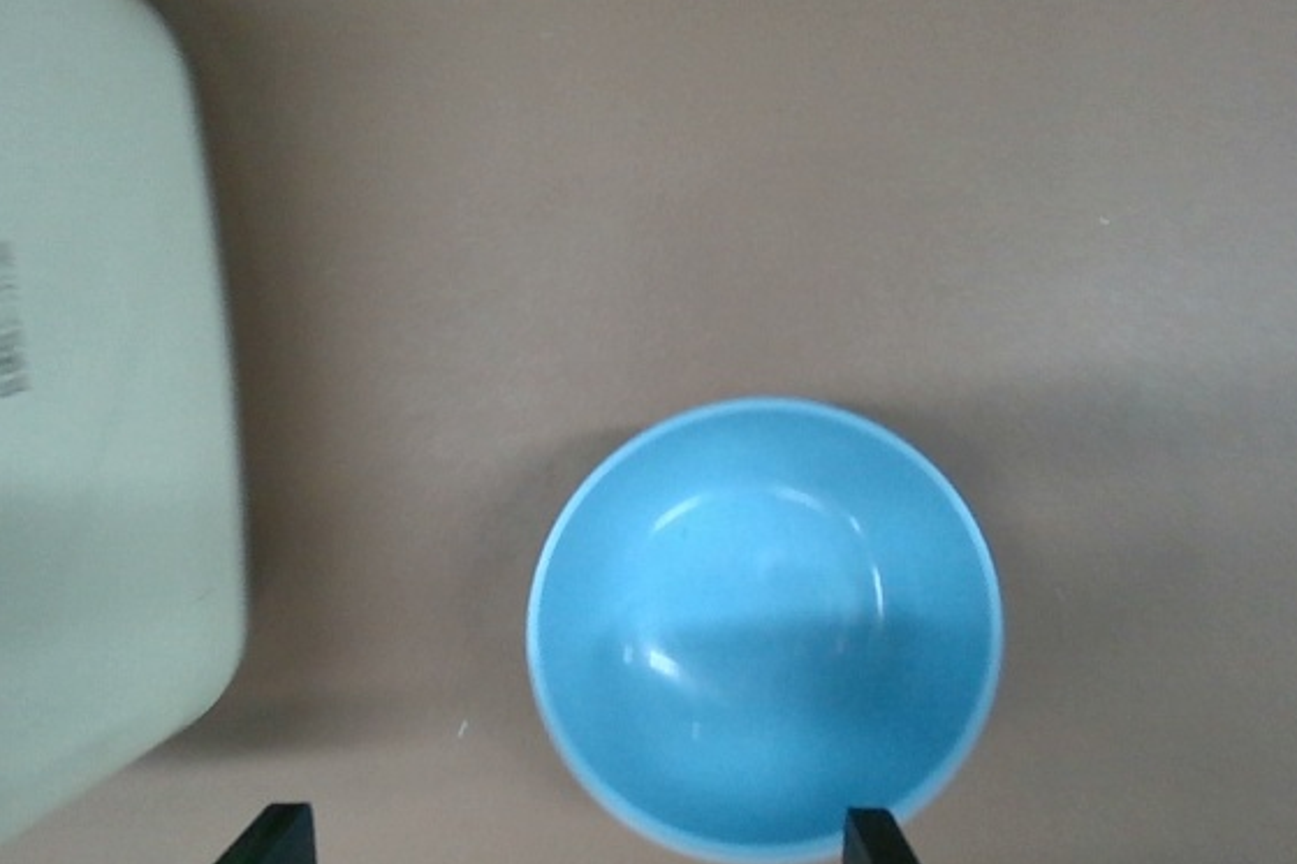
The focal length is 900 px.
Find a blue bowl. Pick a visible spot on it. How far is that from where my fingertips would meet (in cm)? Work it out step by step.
Where the fingertips would meet: at (578, 861), depth ~ 16.4 cm
Blue bowl: at (763, 640), depth ~ 30.2 cm
Forward = object depth - fingertip depth = 30.2 - 16.4 = 13.8 cm
Right of the fingertips ~ 5.3 cm
Down from the fingertips ~ -2.2 cm
Straight-line distance = sqrt(forward**2 + right**2 + down**2) = sqrt(13.8**2 + 5.3**2 + (-2.2)**2) = 14.9 cm
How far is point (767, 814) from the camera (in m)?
0.28
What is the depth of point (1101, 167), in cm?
29.2
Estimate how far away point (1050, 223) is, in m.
0.29
